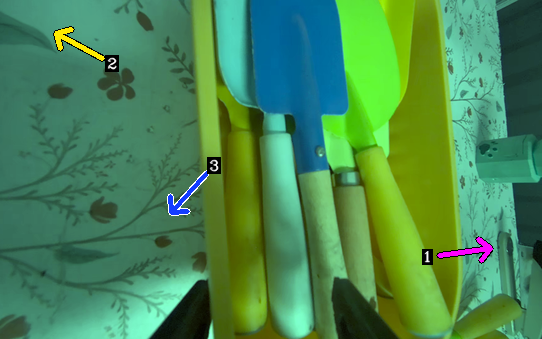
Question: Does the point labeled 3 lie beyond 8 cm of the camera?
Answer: yes

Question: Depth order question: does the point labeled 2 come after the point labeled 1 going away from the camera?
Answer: no

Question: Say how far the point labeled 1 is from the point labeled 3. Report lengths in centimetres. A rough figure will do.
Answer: 46 cm

